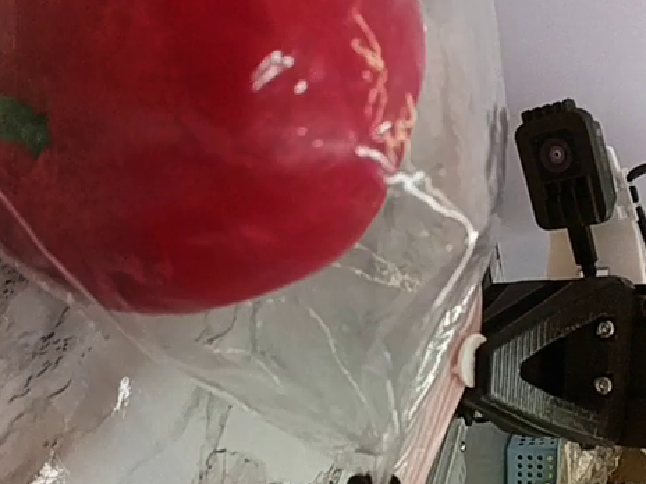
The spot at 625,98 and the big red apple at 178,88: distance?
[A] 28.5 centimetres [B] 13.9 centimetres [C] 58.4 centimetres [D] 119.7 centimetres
[C] 58.4 centimetres
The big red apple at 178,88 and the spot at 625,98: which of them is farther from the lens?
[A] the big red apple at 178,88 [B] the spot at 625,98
[B] the spot at 625,98
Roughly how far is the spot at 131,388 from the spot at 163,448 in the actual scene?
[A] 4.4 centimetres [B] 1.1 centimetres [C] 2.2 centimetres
[C] 2.2 centimetres
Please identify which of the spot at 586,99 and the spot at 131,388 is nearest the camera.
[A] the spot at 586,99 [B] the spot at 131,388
[B] the spot at 131,388
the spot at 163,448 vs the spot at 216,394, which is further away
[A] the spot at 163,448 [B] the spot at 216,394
[B] the spot at 216,394
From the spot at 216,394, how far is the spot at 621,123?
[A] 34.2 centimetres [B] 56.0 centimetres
[B] 56.0 centimetres
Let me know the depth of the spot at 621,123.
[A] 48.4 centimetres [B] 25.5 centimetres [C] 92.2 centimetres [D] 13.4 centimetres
[A] 48.4 centimetres
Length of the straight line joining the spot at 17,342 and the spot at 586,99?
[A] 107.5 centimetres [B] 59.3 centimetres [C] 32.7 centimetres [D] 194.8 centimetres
[B] 59.3 centimetres
